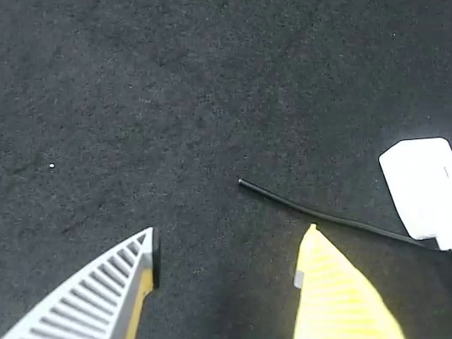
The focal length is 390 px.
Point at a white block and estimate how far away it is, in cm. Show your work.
Pixel: (420, 187)
Opposite edges: (410, 139), (448, 249)
Apparent size = sqrt((448 - 410)^2 + (249 - 139)^2) = 116 px
True size ≈ 5.9 cm
Distance from the camera = focal length * true size / apparent size = 390 * 5.9 / 116 = 19.8 cm
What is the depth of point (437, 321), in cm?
18.4
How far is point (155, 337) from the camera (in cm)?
17.1
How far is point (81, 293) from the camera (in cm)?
9.6
